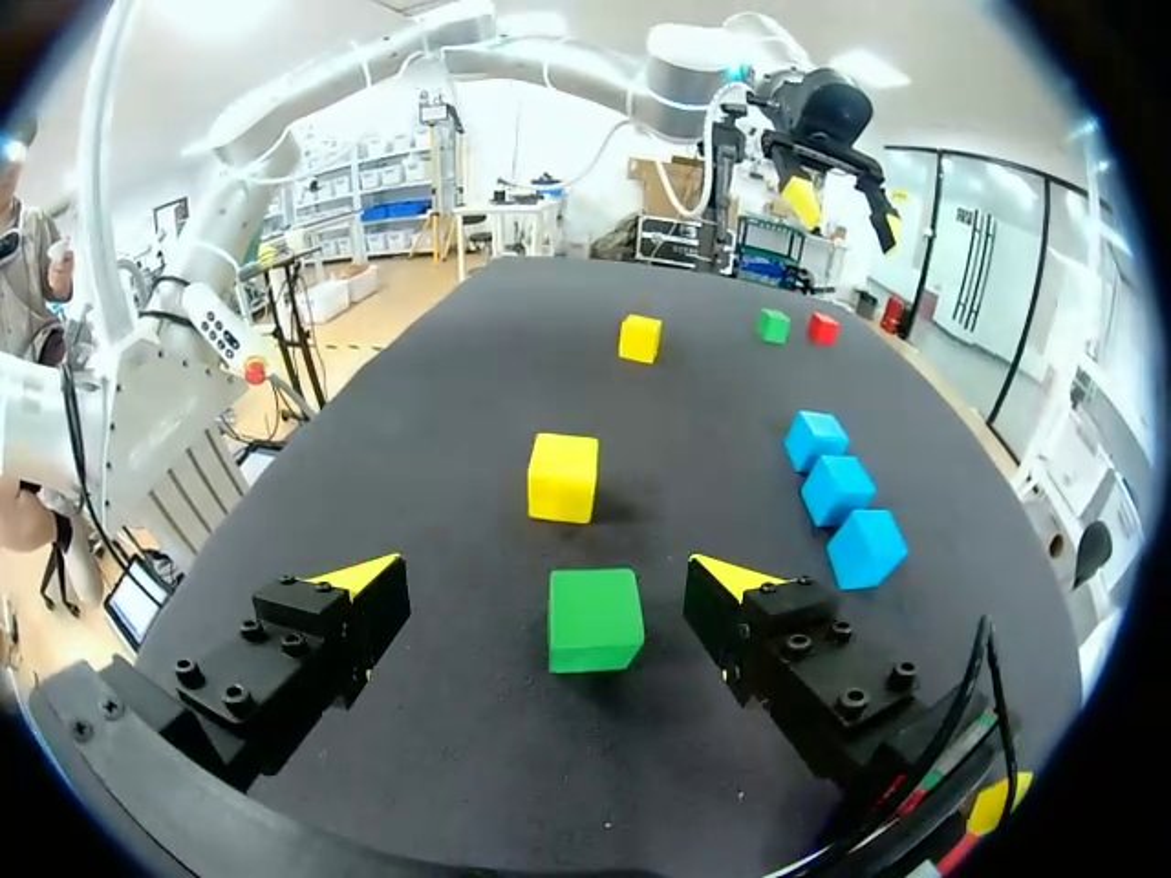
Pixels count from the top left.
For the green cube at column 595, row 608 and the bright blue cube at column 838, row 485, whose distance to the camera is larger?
the bright blue cube

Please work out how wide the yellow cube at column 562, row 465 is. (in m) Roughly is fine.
0.03 m

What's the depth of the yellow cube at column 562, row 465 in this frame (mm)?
170 mm

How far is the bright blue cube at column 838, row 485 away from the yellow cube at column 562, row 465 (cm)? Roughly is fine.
15 cm

